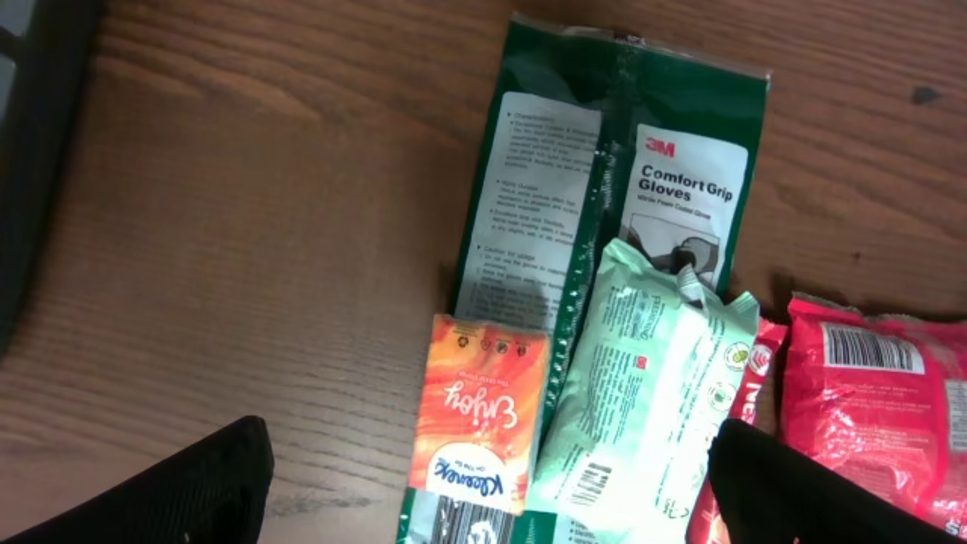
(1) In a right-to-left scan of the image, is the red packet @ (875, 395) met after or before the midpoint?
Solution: before
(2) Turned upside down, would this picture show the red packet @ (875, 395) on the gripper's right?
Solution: no
